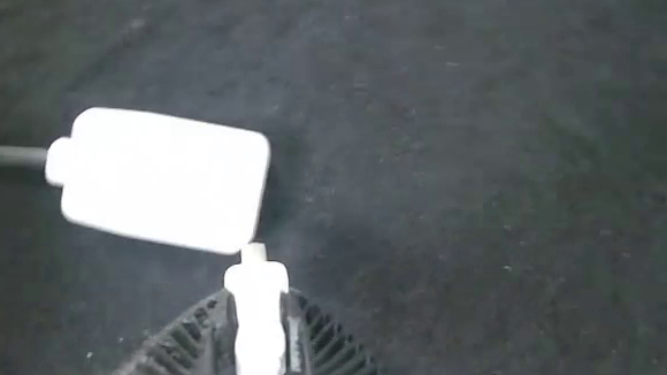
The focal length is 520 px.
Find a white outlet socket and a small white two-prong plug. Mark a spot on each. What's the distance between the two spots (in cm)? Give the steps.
White outlet socket: pixel (160, 182), depth ≈ 13.3 cm
Small white two-prong plug: pixel (255, 349), depth ≈ 11.8 cm
Difference across the image ≈ 4.7 cm
Depth difference = 13.3 - 11.8 = 1.5 cm
Distance = √(difference across the image² + depth difference²) = √(4.7² + 1.5²) = 4.9 cm
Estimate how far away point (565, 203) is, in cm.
15.8
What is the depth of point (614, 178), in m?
0.16
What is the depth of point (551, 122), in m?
0.15
